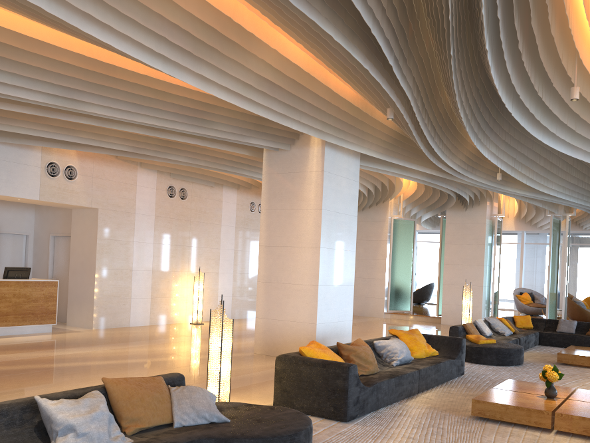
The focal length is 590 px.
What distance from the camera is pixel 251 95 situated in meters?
7.45

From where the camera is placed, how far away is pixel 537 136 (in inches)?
329

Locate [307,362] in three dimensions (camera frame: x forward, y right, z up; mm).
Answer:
(5935, 125, -1443)

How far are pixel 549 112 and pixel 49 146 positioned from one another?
842cm

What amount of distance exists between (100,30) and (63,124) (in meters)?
4.90

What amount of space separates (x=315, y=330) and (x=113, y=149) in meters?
5.22

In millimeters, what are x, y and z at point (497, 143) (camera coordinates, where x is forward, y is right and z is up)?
(9663, 3301, 1264)

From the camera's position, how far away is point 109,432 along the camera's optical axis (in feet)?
12.2

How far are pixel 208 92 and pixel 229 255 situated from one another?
9.73 meters

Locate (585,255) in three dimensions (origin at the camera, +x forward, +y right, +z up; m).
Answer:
(23.02, 11.42, -1.35)

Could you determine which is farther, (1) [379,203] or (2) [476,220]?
(1) [379,203]

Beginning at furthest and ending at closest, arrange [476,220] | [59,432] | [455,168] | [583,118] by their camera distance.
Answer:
[476,220]
[455,168]
[583,118]
[59,432]

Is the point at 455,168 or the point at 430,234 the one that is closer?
the point at 455,168

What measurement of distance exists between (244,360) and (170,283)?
18.5 ft

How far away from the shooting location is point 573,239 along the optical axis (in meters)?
23.3

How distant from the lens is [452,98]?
7293mm

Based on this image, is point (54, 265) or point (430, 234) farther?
point (430, 234)

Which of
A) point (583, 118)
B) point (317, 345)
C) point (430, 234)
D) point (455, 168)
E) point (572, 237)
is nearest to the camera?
point (317, 345)

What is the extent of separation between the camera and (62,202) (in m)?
12.0

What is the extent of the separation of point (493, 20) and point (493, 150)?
169 inches

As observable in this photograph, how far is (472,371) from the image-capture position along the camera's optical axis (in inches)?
361

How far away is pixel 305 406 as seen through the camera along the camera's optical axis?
5.89m

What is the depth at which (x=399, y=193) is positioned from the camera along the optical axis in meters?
19.1
